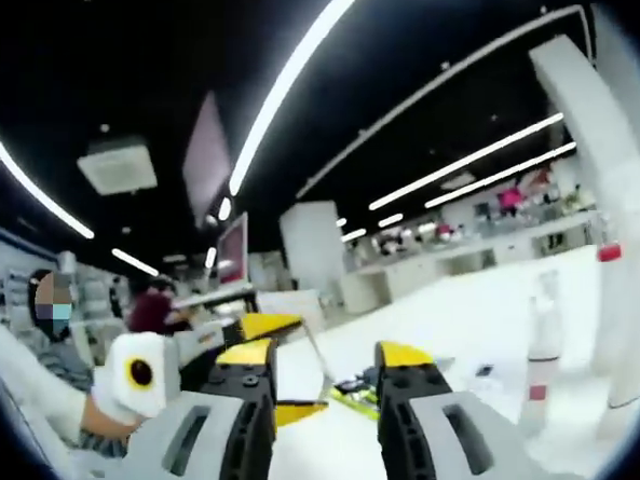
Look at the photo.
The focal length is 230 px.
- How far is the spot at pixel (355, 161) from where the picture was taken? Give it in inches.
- I'd say 158.9 in.
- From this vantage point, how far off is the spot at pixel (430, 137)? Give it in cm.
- Approximately 332.0 cm.
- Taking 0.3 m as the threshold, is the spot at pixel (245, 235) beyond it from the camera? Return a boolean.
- true
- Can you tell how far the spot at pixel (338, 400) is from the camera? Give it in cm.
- It's about 25.5 cm away.
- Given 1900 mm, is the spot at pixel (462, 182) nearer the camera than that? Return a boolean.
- false
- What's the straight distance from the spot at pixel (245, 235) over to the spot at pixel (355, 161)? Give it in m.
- Straight line: 3.722 m.
